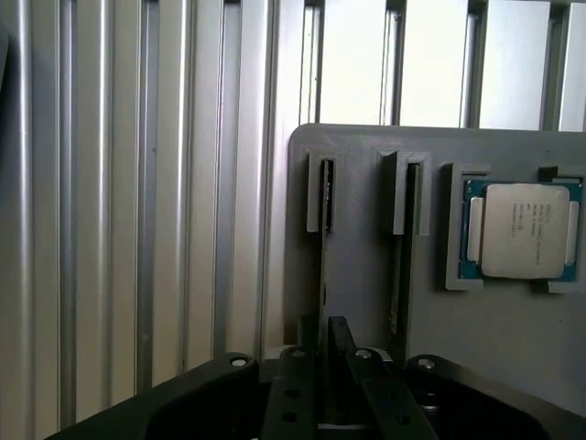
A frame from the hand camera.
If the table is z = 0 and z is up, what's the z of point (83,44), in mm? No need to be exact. 0 mm
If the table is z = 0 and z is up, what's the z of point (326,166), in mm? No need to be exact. 32 mm
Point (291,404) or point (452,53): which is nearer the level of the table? point (452,53)
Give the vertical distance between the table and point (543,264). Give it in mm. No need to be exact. 21 mm
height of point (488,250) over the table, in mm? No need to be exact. 21 mm
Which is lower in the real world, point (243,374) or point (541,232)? point (541,232)
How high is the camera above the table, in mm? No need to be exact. 181 mm
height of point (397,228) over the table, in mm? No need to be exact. 30 mm
